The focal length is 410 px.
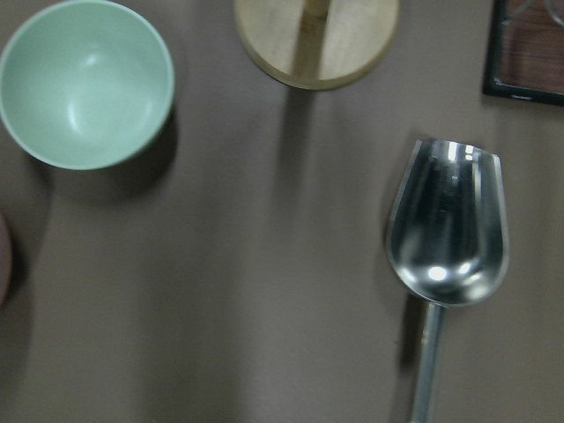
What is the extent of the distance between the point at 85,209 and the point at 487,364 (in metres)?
0.39

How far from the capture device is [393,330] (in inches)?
14.59

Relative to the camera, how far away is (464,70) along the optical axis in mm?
381

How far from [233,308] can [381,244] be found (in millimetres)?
146

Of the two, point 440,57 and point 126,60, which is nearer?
point 126,60

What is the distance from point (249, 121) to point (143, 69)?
0.332 feet

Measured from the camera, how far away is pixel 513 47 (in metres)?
0.38

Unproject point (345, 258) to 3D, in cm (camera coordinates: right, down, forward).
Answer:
(5.6, 4.4, 37.1)

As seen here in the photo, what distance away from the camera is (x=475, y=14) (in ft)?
1.26

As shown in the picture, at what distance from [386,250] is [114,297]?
24.7cm

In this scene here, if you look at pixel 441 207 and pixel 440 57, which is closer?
pixel 441 207

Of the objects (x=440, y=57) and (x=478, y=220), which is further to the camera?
(x=440, y=57)

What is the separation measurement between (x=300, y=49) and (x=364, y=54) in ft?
0.19

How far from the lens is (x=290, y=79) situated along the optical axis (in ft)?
1.21

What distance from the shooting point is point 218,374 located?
0.36 metres

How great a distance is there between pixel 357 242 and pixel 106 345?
0.24 m

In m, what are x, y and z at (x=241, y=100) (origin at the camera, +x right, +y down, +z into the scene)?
(-0.038, -0.101, 0.372)

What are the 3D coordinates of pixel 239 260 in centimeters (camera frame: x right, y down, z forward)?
(-4.0, 4.5, 36.7)

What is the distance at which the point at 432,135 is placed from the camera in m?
0.38

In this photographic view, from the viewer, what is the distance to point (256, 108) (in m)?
0.37

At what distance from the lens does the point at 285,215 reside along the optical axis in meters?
0.37
